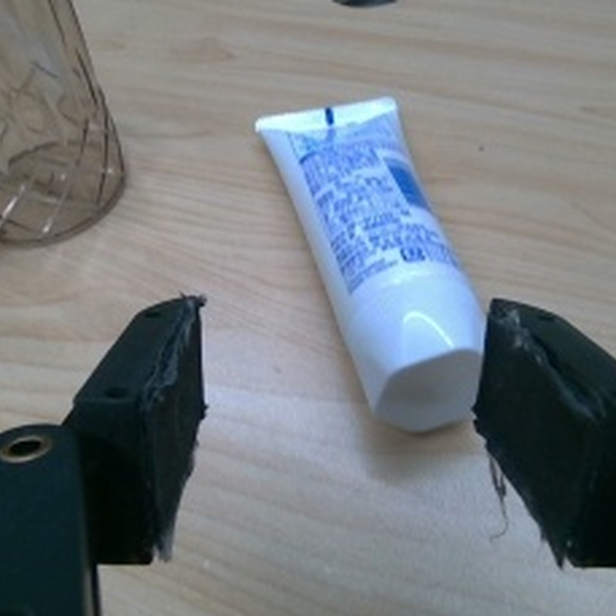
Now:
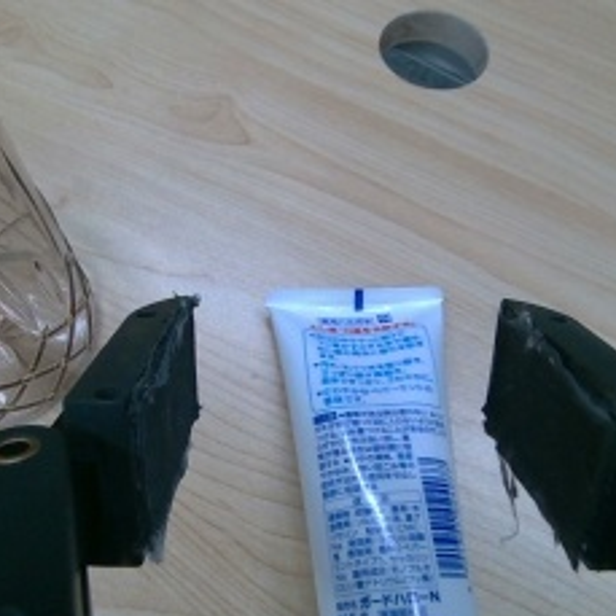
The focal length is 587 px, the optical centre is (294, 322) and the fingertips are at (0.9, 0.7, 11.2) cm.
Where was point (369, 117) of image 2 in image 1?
[324, 29]
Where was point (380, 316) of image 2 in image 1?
[349, 124]
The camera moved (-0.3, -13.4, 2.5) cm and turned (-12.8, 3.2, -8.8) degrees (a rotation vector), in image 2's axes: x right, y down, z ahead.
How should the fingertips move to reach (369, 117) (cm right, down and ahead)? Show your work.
Match in image 1: (324, 29)
Lens distortion: small
With the camera's turn undone = (324, 29) rotated by (12.8, -3.2, 8.8) degrees = (356, -149)
Shift in y = -149 - 117 = -266 px
Pixels from centre = -149 - 322 = -471 px
Depth = (focal length · move down - pixels from centre · move ahead) / shift = (587 · (-13.4) - (-471) · 2.5) / (-266) = (-7865.8 - (-1177.5)) / (-266) = -6688.3 / (-266) = 25.1 cm
Right of the camera = (x - centre x) · depth / focal length = (369 - 294) · 25.1 / 587 = 3.2 cm
Down from the camera = (y - centre y) · depth / focal length = (117 - 322) · 25.1 / 587 = -8.8 cm
Offset = (right, down, depth) - fingertips = (3.2, -8.8, 25.1) - (0.9, 0.7, 11.2) = (2.3, -9.5, 13.9) cm
Between the fingers? no
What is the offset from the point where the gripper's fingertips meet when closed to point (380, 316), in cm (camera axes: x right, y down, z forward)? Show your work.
Match in image 1: (349, 124)
Lens distortion: small
With the camera's turn undone = (349, 124) rotated by (12.8, -3.2, 8.8) degrees = (364, -25)
Shift in y = -25 - 316 = -341 px
Pixels from centre = -25 - 322 = -347 px
Depth = (focal length · move down - pixels from centre · move ahead) / shift = (587 · (-13.4) - (-347) · 2.5) / (-341) = (-7865.8 - (-867.5)) / (-341) = -6998.3 / (-341) = 20.5 cm
Right of the camera = (x - centre x) · depth / focal length = (380 - 294) · 20.5 / 587 = 3.0 cm
Down from the camera = (y - centre y) · depth / focal length = (316 - 322) · 20.5 / 587 = -0.2 cm
Offset = (right, down, depth) - fingertips = (3.0, -0.2, 20.5) - (0.9, 0.7, 11.2) = (2.1, -0.9, 9.3) cm
Between the fingers? no
